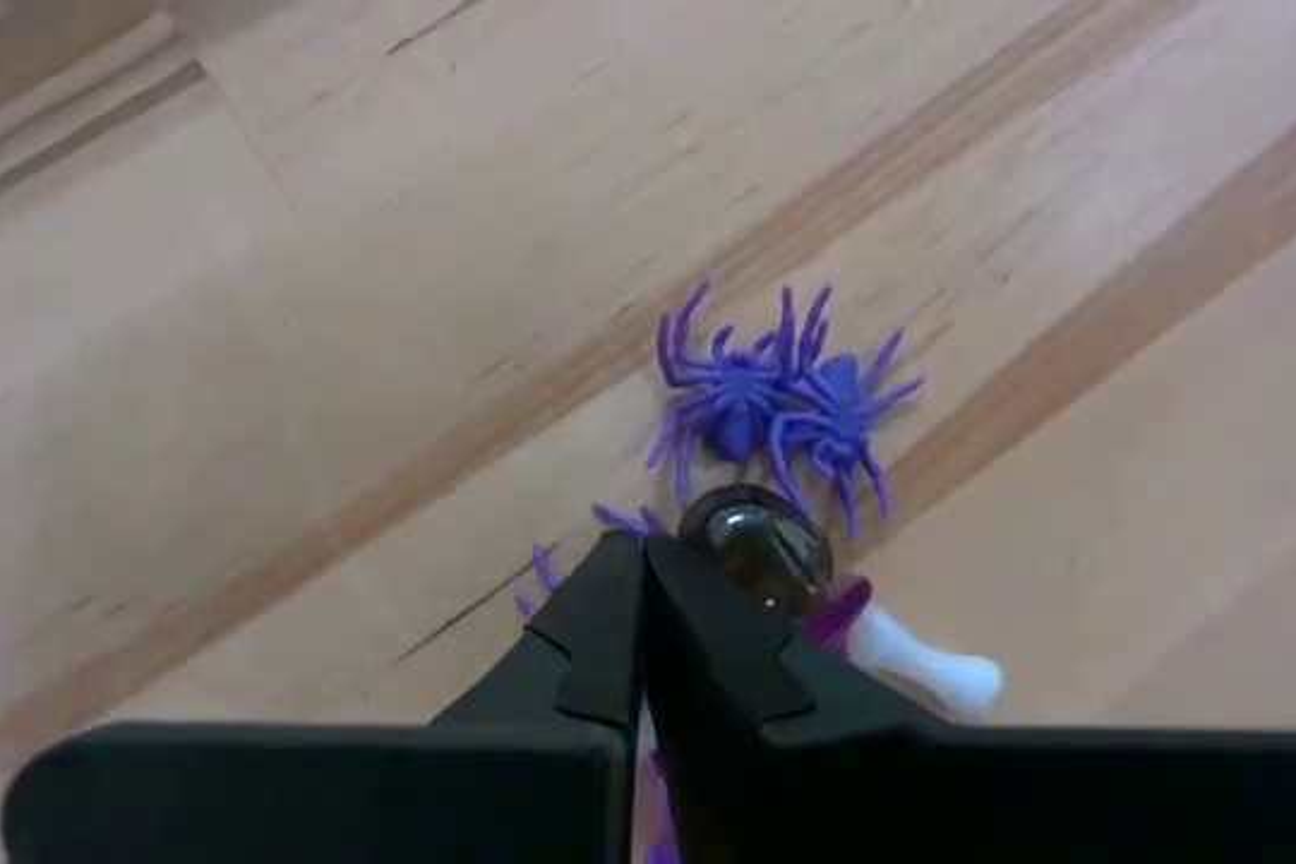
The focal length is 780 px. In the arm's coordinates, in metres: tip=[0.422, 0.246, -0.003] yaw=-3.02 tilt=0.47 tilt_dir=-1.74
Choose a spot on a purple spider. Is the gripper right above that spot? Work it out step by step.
Purple spider: pixel (733, 385)
Where the gripper would land: (642, 572)
Offset right in the picture ≈ 0.013 m
Offset up in the picture ≈ 0.028 m
Picture right, in the arm's axes = (cos(yaw), sin(yaw)) = (cos(-3.02), sin(-3.02)) = (-0.993, -0.121)
Picture up, in the arm's axes = (-sin(yaw), cos(yaw)) = (0.121, -0.993)
Move = offset right × picture right + offset up × picture up = 0.013 × (-0.993, -0.121) + 0.028 × (0.121, -0.993) = (-0.010, -0.029) m
Target = tip + move = (0.422, 0.246) + (-0.010, -0.029) = (0.412, 0.217) m
Length of the move = √((-0.010)² + (-0.029)²) = 0.031 m
Lined up (within 0.02 m)? 0.031 ≥ 0.02, so no
